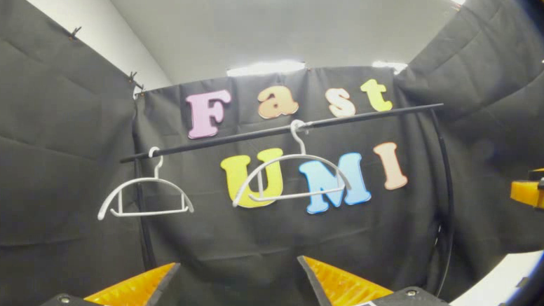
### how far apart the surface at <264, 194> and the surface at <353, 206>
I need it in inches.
About 18 in, straight-line.

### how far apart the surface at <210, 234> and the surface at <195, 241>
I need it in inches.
About 3 in, straight-line.

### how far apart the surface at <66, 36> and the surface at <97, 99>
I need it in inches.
About 19 in, straight-line.

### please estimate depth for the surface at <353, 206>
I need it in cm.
Estimated at 104 cm.

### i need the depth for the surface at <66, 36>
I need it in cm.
63 cm from the camera.

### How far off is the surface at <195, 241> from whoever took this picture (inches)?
Looks like 36 in.

